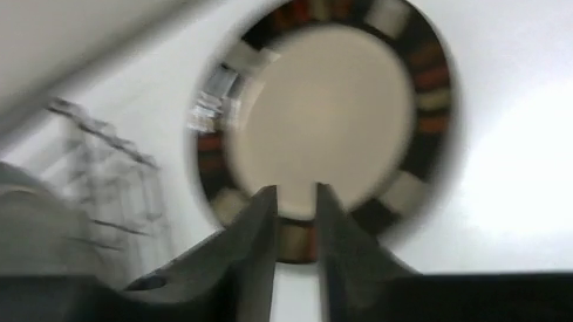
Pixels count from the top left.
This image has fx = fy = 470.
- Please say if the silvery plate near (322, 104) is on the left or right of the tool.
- Right.
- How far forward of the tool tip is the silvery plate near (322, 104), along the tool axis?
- 17.3 cm.
